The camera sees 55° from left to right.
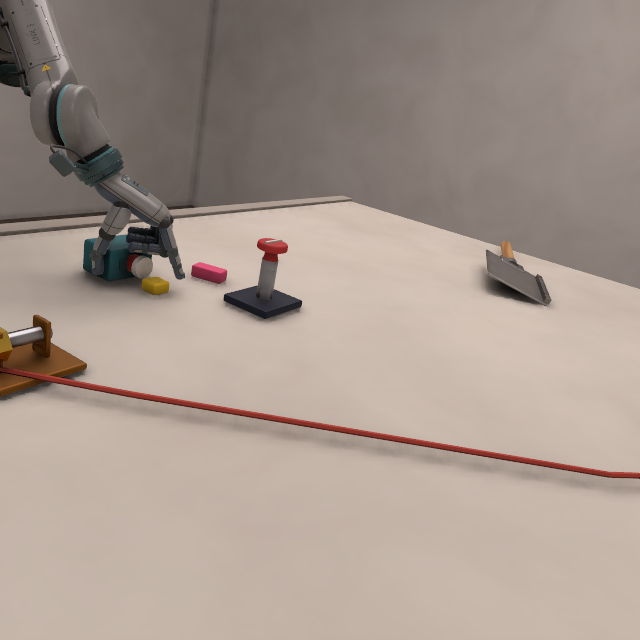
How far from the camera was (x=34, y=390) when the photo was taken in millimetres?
581

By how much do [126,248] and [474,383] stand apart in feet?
1.696

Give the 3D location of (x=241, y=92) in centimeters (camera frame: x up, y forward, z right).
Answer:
(159.4, 428.6, -55.0)

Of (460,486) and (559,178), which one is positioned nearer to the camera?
(460,486)

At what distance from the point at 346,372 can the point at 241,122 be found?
3925 mm

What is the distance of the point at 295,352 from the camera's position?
0.772 m

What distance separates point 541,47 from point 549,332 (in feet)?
8.867

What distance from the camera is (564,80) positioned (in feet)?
10.394

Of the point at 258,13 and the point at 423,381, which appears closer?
the point at 423,381

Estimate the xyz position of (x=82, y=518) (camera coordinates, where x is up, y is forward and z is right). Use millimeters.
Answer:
(-143, 440, -171)

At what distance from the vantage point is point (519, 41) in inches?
127.78

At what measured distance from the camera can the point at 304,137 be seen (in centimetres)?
408.5

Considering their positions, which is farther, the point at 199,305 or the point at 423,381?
the point at 199,305

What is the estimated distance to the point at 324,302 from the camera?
3.176ft

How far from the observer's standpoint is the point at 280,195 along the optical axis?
14.070 feet

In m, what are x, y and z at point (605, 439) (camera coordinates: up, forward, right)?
(-0.139, 0.710, 0.331)

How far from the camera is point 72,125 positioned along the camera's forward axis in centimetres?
75.5

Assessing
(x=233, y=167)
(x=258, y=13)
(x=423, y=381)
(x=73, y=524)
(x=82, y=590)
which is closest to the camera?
(x=82, y=590)

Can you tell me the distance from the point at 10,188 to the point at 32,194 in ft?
0.468

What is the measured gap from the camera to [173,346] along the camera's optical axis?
72.3cm

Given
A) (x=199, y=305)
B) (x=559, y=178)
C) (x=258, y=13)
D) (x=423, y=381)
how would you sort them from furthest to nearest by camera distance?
(x=258, y=13) > (x=559, y=178) > (x=199, y=305) > (x=423, y=381)

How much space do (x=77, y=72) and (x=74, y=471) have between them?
369.2cm

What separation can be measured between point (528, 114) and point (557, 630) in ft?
10.838
